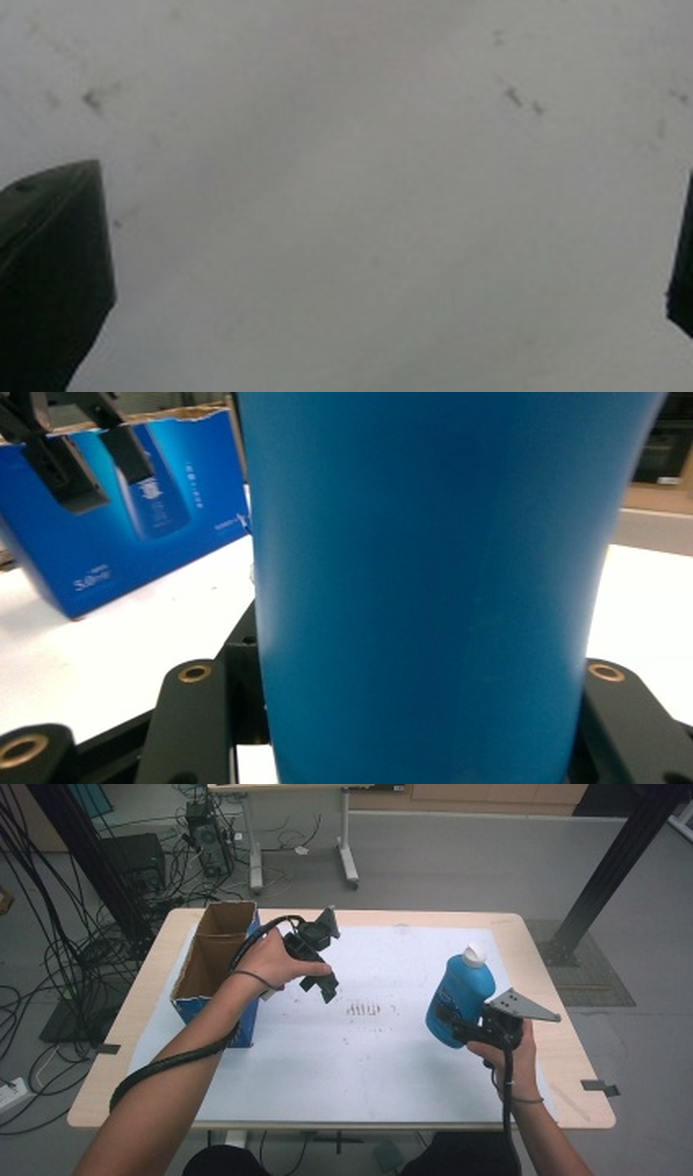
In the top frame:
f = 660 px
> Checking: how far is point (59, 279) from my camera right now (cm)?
8.1 cm.
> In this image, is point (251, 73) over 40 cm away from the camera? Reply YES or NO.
NO.
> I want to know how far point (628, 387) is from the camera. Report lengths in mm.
253 mm.
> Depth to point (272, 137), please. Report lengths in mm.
225 mm.
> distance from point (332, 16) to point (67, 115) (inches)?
3.8 in.
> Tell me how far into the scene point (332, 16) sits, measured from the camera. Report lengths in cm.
21.9 cm.
